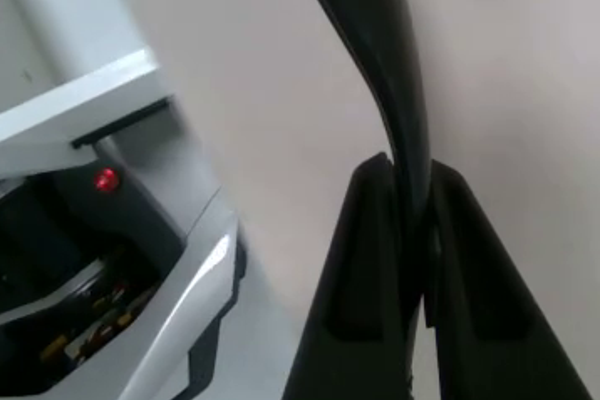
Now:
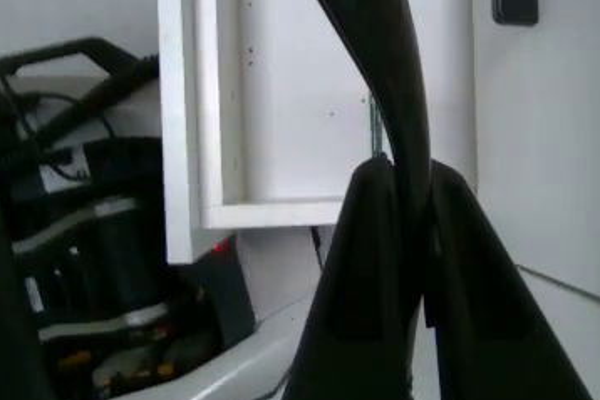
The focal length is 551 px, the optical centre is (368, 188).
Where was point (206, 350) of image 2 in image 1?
[154, 287]
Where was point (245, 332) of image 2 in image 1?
[176, 253]
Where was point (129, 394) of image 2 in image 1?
[97, 352]
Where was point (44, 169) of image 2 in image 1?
out of view
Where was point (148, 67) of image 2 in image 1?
out of view
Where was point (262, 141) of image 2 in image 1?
[65, 52]
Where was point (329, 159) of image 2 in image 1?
[139, 41]
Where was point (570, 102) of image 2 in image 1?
out of view
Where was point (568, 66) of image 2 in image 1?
out of view
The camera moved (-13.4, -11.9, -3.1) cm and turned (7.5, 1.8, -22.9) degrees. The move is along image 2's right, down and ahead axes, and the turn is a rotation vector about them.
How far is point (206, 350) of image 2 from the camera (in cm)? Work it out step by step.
In image 1: (154, 287)
Lens distortion: small
With the camera's turn undone = (154, 287) rotated by (-7.5, -1.8, 22.9) degrees = (92, 264)
Disparity in x = 92 - 206 = -114 px
Pixels from centre = 92 - 368 = -276 px
Depth = (focal length * move right - pixels from centre * move ahead) / disparity = (551 * (-13.4) - (-276) * (-3.1)) / (-114) = (-7383.4 - 855.6) / (-114) = -8239 / (-114) = 72.3 cm
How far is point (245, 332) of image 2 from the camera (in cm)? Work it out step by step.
In image 1: (176, 253)
Lens distortion: small
With the camera's turn undone = (176, 253) rotated by (-7.5, -1.8, 22.9) degrees = (129, 240)
Disparity in x = 129 - 245 = -116 px
Pixels from centre = 129 - 368 = -239 px
Depth = (focal length * move right - pixels from centre * move ahead) / disparity = (551 * (-13.4) - (-239) * (-3.1)) / (-116) = (-7383.4 - 740.9) / (-116) = -8124.3 / (-116) = 70.0 cm
